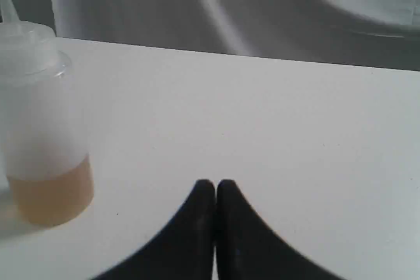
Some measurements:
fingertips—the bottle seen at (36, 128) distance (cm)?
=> 20.5cm
